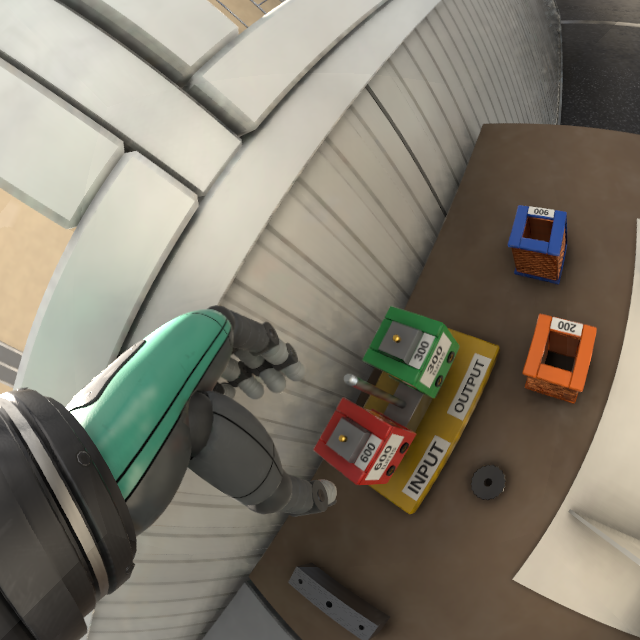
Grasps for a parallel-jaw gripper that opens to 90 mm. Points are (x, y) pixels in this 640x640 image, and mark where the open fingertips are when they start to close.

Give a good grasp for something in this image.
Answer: [[480, 457], [498, 507]]

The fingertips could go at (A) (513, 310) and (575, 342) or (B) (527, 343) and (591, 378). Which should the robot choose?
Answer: B

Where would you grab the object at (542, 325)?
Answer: [[521, 350], [596, 371]]

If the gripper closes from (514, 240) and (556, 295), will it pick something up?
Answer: No

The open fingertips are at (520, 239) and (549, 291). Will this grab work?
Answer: No

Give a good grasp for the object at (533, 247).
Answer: [[506, 240], [574, 249]]

